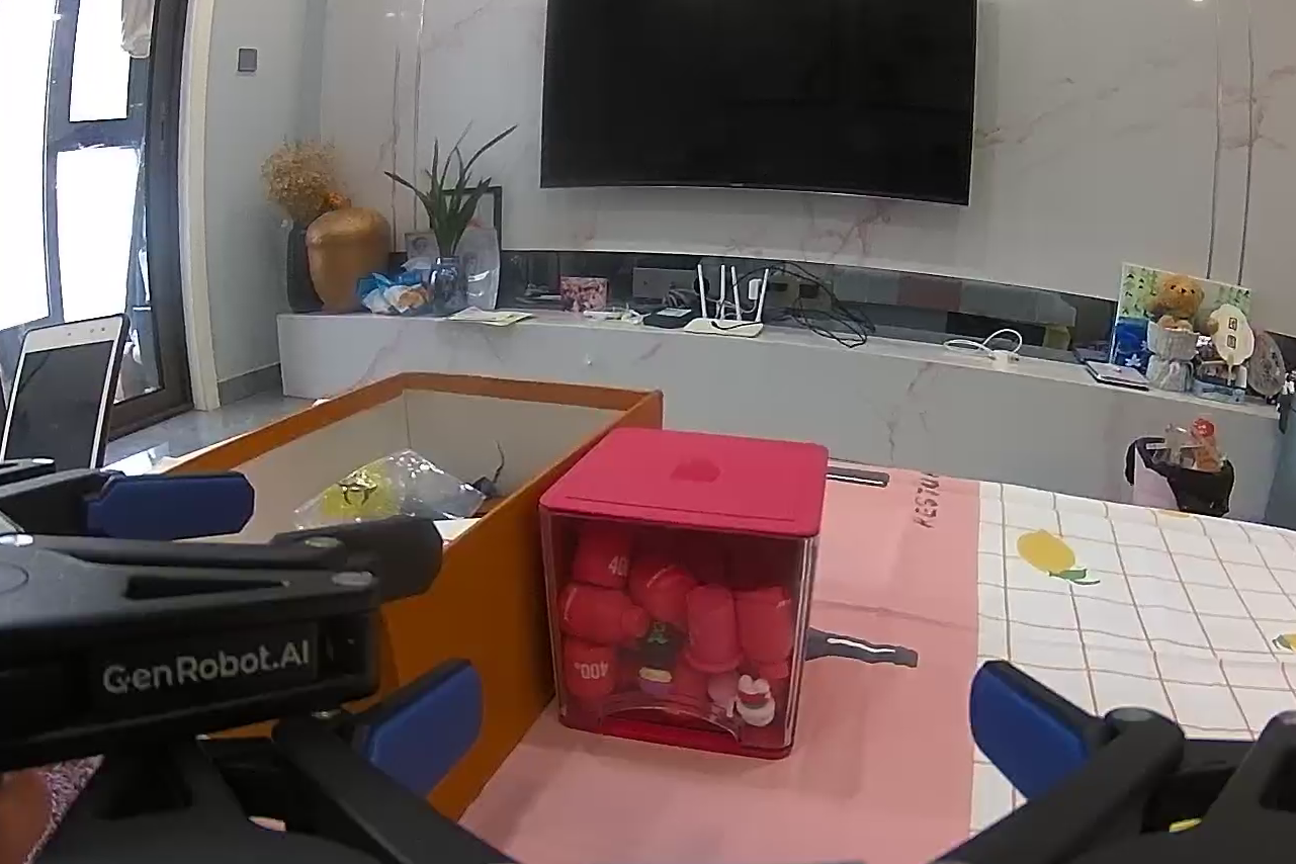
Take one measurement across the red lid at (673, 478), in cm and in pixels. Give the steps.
Real size ≈ 10.9 cm
Edges: (572, 469), (824, 492)
Size in pixels = √((824 - 572)² + (492 - 469)²) = 253 px
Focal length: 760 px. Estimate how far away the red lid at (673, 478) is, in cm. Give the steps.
Depth = focal length × real size / size in pixels = 760 × 10.9 / 253 = 32.7 cm
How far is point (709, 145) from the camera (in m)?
1.82
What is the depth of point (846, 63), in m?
1.65
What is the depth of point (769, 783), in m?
0.31
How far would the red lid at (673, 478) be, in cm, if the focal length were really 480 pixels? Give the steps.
Depth = focal length × real size / size in pixels = 480 × 10.9 / 253 = 20.7 cm
